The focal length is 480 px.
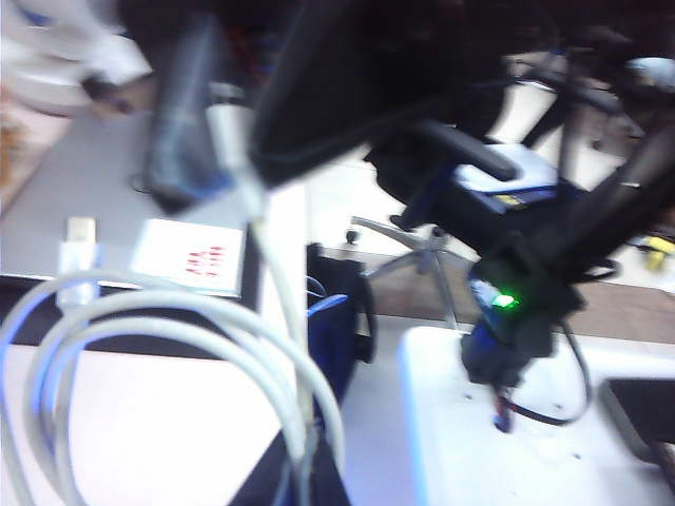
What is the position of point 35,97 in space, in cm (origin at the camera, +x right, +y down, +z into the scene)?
(-41.3, -20.8, 63.7)

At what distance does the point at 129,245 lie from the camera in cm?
47.5

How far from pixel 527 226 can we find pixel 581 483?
79.9cm

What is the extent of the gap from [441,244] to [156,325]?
58.32 inches

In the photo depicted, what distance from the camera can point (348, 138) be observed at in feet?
0.357

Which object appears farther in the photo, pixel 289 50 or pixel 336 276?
pixel 336 276

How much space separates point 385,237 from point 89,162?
128.3 cm

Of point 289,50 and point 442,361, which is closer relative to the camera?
point 289,50

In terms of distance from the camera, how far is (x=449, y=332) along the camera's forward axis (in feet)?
1.694

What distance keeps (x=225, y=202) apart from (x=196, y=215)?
4.1cm

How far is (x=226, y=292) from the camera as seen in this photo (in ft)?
1.503

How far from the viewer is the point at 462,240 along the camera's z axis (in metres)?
1.199

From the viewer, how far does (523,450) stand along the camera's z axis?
0.426 m

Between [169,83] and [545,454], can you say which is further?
[545,454]

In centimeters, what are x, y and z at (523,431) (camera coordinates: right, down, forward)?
(16.2, 16.3, 44.1)

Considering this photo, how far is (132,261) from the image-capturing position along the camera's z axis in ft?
1.506

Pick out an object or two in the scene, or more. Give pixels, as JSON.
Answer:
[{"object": "small rectangular white plug", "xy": [76, 247]}]

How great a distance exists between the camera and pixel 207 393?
39.7 cm
